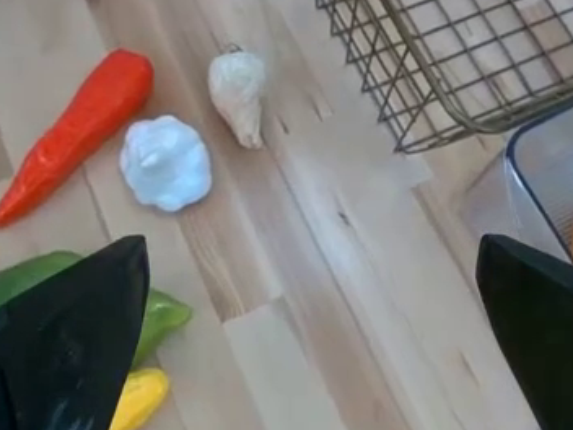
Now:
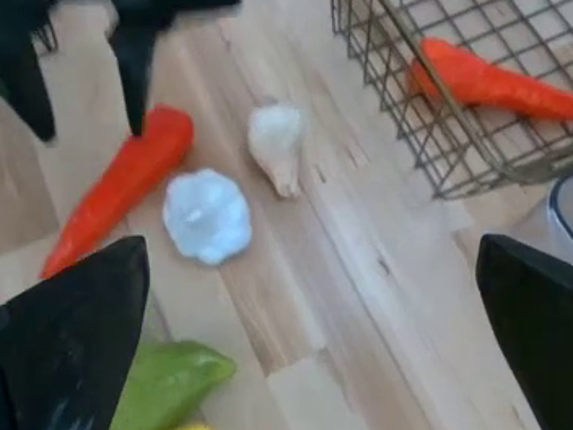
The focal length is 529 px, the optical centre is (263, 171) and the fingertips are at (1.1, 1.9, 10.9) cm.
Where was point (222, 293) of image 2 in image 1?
[179, 240]
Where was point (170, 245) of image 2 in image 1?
[127, 191]
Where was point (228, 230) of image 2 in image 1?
[187, 177]
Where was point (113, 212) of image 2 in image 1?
[69, 157]
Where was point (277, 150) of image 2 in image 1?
[239, 99]
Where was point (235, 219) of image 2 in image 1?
[194, 166]
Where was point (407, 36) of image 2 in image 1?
out of view
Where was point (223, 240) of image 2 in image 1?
[182, 187]
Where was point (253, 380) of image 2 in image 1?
[208, 326]
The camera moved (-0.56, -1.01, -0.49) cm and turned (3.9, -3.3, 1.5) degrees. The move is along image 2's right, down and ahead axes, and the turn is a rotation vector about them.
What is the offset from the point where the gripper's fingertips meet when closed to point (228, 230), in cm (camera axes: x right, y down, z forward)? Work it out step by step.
Match in image 1: (187, 177)
Lens distortion: small
Corrected for the turn = (187, 177) rotated by (-3.9, 3.3, -1.5) degrees = (218, 215)
Parallax in y = 215 - 230 = -15 px
Pixels from centre = 215 - 171 = 44 px
Depth = (focal length * move down - pixels from centre * move ahead) / parallax = (529 * (-1.01) - 44 * (-0.49)) / (-15) = (-534.29 - (-21.56)) / (-15) = -512.73 / (-15) = 34.2 cm
Right of the camera = (x - centre x) * depth / focal length = (228 - 263) * 34.2 / 529 = -2.3 cm
Down from the camera = (y - centre y) * depth / focal length = (230 - 171) * 34.2 / 529 = 3.8 cm
Offset = (right, down, depth) - fingertips = (-2.3, 3.8, 34.2) - (1.1, 1.9, 10.9) = (-3.4, 1.9, 23.3) cm
Would closing now pinch that exact spot? no
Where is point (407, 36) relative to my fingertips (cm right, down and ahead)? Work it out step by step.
Match in image 1: out of view, so can't triangulate
Depth by eye ≈ 29.6 cm
Right of the camera = (x - centre x) * depth / focal length = (407 - 263) * 29.6 / 529 = 8.1 cm
Down from the camera = (y - centre y) * depth / focal length = (36 - 171) * 29.6 / 529 = -7.6 cm
Offset = (right, down, depth) - fingertips = (8.1, -7.6, 29.6) - (1.1, 1.9, 10.9) = (7.0, -9.5, 18.7) cm
Would closing now pinch that exact spot? no
